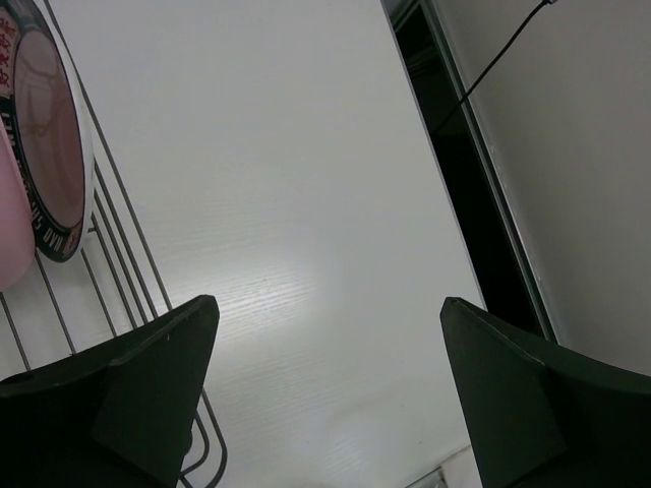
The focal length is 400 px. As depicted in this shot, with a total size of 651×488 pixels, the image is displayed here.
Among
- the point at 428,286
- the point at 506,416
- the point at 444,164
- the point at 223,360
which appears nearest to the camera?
the point at 506,416

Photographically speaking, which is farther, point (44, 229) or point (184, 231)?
point (184, 231)

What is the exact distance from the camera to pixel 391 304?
18.87 inches

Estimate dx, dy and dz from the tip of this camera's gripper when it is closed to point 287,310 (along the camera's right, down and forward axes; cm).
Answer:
(-4.5, 4.3, 27.1)

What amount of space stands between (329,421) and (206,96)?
37.3 centimetres

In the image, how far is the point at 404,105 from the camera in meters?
0.577

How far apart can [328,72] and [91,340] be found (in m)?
0.415

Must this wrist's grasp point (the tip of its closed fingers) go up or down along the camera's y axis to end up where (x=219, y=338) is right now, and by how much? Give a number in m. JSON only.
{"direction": "down", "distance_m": 0.064}

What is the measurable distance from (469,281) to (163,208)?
394 mm

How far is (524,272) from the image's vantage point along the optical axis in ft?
2.297

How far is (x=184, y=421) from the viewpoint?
117 mm

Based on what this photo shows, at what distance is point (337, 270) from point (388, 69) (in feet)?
1.052

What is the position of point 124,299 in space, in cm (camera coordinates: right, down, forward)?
(-18.4, 4.5, 35.2)

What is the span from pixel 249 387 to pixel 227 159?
23.8 centimetres

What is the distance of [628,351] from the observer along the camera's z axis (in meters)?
0.600

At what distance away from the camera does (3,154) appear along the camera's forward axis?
20.0 centimetres

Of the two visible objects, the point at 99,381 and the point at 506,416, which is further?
the point at 506,416

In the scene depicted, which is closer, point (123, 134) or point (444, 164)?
point (123, 134)

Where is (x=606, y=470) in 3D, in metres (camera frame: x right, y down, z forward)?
(0.044, 0.036, 0.063)

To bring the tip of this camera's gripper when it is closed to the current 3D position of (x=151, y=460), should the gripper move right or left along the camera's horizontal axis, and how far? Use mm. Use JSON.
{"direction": "left", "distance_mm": 41}

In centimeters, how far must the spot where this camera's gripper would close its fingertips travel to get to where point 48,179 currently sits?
26.6

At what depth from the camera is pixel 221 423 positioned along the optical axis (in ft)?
1.191

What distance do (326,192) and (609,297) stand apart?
18.61 inches

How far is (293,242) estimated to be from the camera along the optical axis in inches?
17.45

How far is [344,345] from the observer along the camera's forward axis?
1.437 feet

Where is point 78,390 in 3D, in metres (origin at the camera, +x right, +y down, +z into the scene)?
(-0.044, 0.025, 0.069)

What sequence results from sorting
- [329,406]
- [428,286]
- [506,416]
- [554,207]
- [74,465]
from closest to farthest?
[74,465] → [506,416] → [329,406] → [428,286] → [554,207]
